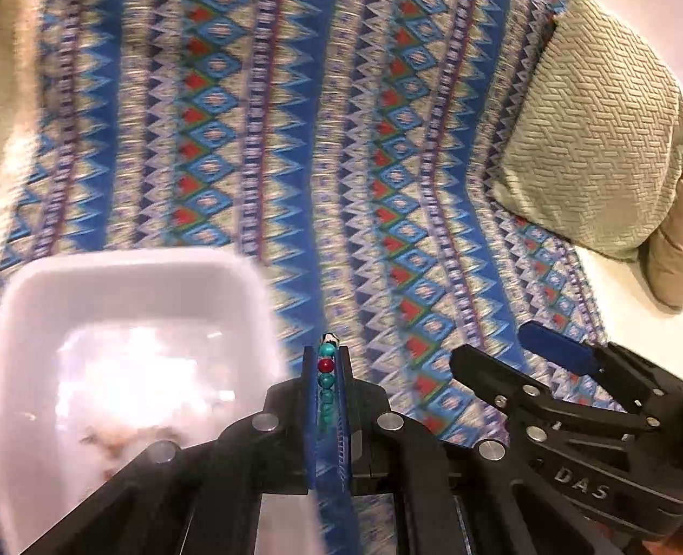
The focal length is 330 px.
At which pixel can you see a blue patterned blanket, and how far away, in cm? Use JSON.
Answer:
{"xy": [320, 131], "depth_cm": 34.0}

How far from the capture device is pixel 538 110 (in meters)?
0.335

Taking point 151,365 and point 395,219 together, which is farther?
point 395,219

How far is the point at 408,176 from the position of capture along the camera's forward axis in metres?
0.395

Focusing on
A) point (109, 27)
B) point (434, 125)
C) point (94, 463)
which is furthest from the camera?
point (434, 125)

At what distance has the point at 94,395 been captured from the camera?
0.202m

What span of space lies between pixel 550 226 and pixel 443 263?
0.726ft

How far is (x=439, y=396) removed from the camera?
27.5 centimetres

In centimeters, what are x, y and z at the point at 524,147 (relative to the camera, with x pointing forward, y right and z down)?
(37.2, 24.6, -17.0)

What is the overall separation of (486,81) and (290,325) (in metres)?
0.376

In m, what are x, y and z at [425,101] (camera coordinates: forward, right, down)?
(0.351, 0.104, -0.209)

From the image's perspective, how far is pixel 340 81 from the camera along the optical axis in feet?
1.031

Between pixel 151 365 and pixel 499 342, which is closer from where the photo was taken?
pixel 151 365

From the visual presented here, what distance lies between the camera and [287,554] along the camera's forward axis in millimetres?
186

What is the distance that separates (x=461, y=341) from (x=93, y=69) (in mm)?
470

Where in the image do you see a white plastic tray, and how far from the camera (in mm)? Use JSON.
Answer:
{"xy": [125, 272], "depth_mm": 205}

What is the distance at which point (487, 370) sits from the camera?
140 mm

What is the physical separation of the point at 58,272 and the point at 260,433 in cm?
22.0

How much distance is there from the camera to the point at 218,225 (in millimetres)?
312
